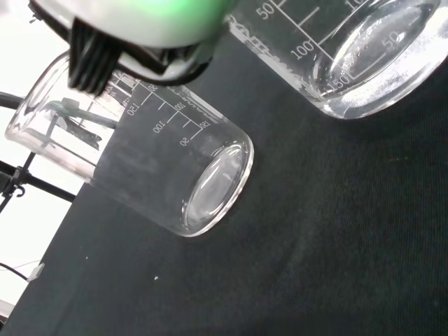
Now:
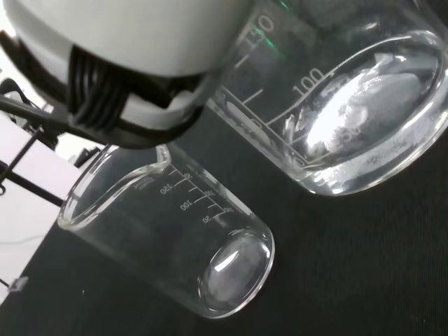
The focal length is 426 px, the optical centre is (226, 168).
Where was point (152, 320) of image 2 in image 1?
[143, 256]
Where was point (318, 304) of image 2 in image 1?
[293, 184]
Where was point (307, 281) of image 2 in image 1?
[283, 168]
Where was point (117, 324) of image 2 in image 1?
[114, 271]
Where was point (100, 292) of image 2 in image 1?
[101, 251]
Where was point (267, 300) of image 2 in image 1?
[245, 199]
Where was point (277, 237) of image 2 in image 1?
[256, 142]
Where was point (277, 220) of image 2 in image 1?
[256, 128]
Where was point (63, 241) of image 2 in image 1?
[74, 221]
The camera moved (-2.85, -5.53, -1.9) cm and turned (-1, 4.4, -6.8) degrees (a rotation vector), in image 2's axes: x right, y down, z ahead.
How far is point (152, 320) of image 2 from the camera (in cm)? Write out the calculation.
Same point in image 1: (143, 256)
Lens distortion: small
With the camera's turn undone = (143, 256) rotated by (1, -4.4, 6.8) degrees = (99, 237)
Shift in y = 237 - 320 = -83 px
Pixels from centre = 237 - 168 = 69 px
Depth = (focal length * move down - pixels from centre * move ahead) / shift = (426 * (-5.53) - 69 * (-1.9)) / (-83) = (-2355.78 - (-131.1)) / (-83) = -2224.68 / (-83) = 26.8 cm
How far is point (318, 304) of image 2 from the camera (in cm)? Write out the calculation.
Same point in image 1: (293, 184)
Lens distortion: small
With the camera's turn undone = (293, 184) rotated by (1, -4.4, 6.8) degrees = (258, 182)
Shift in y = 182 - 304 = -122 px
Pixels from centre = 182 - 168 = 14 px
Depth = (focal length * move down - pixels from centre * move ahead) / shift = (426 * (-5.53) - 14 * (-1.9)) / (-122) = (-2355.78 - (-26.6)) / (-122) = -2329.18 / (-122) = 19.1 cm
